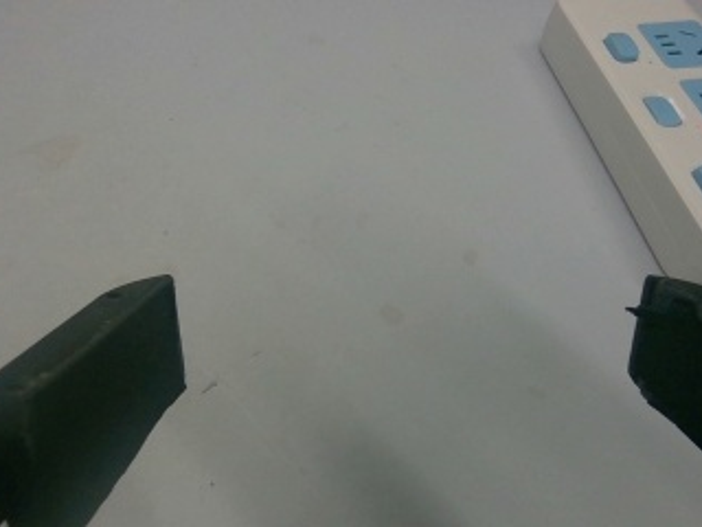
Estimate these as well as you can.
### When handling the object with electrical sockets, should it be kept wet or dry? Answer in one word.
Dry

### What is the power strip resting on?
A pale, flat surface

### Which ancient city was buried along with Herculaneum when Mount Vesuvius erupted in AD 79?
Pompeii was buried along with Herculaneum in that eruption.

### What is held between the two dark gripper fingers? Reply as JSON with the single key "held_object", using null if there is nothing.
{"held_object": null}

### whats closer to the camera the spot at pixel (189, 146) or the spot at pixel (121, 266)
The spot at pixel (121, 266)

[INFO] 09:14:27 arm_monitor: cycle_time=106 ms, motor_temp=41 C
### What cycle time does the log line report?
The log line reports a cycle time of 106 ms.

